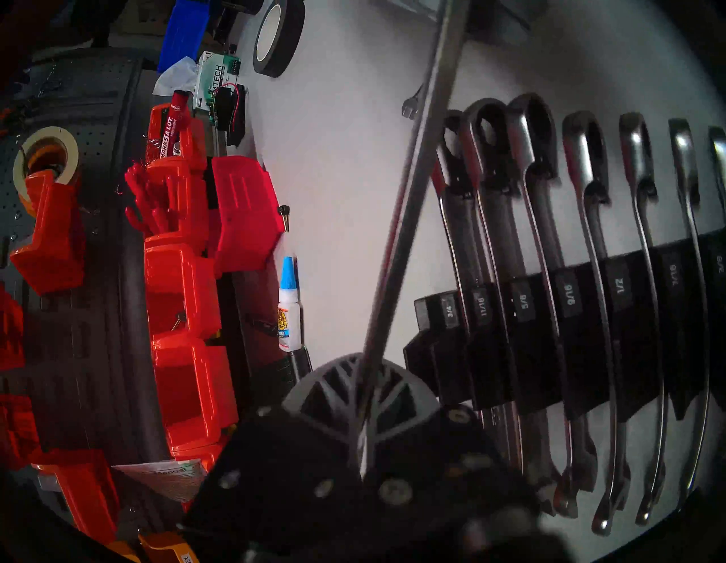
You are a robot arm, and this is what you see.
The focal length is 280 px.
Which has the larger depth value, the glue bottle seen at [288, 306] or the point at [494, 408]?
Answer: the glue bottle seen at [288, 306]
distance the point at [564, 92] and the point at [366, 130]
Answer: 14.2cm
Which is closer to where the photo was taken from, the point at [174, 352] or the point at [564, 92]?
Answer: the point at [564, 92]
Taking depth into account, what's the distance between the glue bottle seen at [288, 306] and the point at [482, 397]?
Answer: 23.4cm
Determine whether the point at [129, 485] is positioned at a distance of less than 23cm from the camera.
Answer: no
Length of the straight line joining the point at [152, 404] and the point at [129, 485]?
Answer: 12.6cm
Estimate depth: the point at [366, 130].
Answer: 21.1cm
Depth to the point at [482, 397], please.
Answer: 11.8cm
